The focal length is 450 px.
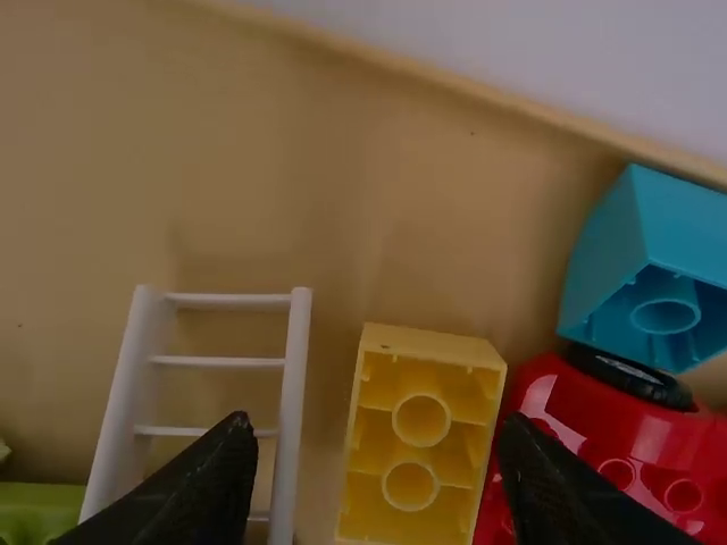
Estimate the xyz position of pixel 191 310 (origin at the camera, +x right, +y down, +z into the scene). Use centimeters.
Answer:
(-5.0, 0.9, 12.2)

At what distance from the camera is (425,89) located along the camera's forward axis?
0.107 metres

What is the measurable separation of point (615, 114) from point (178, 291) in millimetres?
121

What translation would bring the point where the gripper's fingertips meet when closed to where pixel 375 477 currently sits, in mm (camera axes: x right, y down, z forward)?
(0, 12, 7)

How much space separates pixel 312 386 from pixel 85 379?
0.066 m

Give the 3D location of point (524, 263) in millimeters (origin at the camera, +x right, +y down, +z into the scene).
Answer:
(39, -3, 114)

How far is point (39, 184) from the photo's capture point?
0.118 meters

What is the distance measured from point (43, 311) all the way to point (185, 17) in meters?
0.089

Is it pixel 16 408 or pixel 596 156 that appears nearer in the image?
pixel 596 156

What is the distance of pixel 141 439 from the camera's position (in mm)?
101

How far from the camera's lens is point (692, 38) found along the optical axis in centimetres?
10.3

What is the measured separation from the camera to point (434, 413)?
9.9 centimetres

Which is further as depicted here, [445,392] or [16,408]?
[16,408]

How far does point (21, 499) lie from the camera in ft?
0.379

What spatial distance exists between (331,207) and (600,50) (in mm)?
75

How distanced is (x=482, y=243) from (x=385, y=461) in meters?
0.058

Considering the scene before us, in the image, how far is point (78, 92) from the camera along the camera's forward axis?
11.3 cm

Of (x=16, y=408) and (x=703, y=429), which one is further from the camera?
(x=16, y=408)

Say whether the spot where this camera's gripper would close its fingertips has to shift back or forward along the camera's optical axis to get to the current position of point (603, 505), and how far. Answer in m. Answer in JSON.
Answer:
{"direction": "back", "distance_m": 0.037}

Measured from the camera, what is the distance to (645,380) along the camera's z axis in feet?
0.329

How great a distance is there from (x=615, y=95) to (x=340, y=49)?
67mm

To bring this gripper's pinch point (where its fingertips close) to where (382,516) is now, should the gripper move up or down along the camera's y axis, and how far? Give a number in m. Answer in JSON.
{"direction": "down", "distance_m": 0.022}

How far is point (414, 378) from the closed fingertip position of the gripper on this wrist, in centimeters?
1.5

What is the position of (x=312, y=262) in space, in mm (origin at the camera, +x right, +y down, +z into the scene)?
(-16, -4, 117)

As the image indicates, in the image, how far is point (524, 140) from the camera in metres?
0.109
